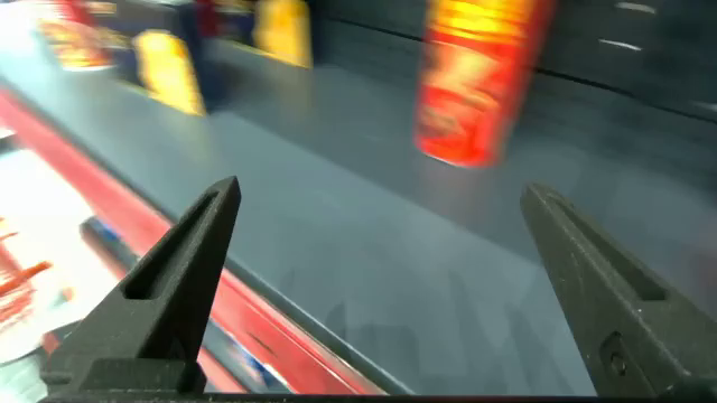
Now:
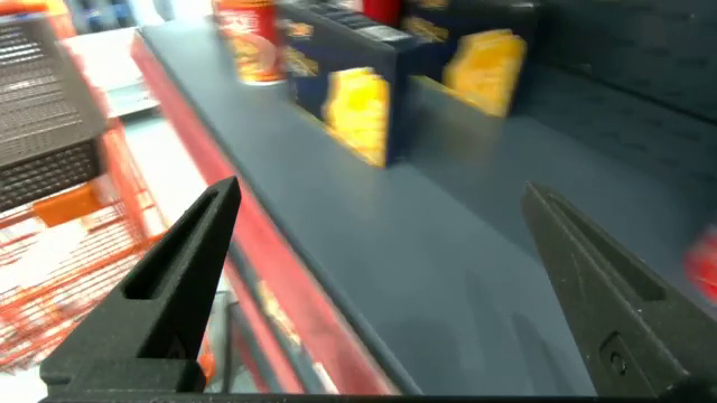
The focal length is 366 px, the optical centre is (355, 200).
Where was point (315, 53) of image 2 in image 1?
[119, 25]
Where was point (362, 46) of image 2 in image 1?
[150, 11]
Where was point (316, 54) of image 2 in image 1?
[120, 26]
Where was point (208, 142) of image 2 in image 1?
[35, 121]
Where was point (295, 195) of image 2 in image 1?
[124, 147]
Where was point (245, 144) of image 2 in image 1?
[75, 118]
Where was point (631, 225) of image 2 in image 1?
[396, 125]
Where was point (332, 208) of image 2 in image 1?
[158, 151]
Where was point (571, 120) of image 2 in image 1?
[356, 60]
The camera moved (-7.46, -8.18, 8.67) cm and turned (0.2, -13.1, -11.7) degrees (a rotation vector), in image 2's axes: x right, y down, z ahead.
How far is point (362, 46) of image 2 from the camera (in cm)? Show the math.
Same point in image 1: (150, 11)
Lens distortion: small
Without the rotation = (150, 11) rotated by (-0.2, 13.1, 11.7) degrees = (286, 1)
Disparity in x = 286 - 362 = -76 px
Pixels from centre = 286 - 355 = -69 px
Depth = (focal length × move right - pixels from centre × move ahead) / disparity = (366 × (-7.46) - (-69) × 8.67) / (-76) = (-2730.36 - (-598.23)) / (-76) = -2132.13 / (-76) = 28.1 cm
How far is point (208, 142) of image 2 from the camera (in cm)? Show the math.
Same point in image 1: (35, 121)
Lens distortion: small
Without the rotation = (35, 121) rotated by (-0.2, 13.1, 11.7) degrees = (178, 87)
Disparity in y = 87 - 142 = -55 px
Pixels from centre = 87 - 200 = -113 px
Depth = (focal length × move down - pixels from centre × move ahead) / disparity = (366 × (-8.18) - (-113) × 8.67) / (-55) = (-2993.88 - (-979.71)) / (-55) = -2014.17 / (-55) = 36.6 cm
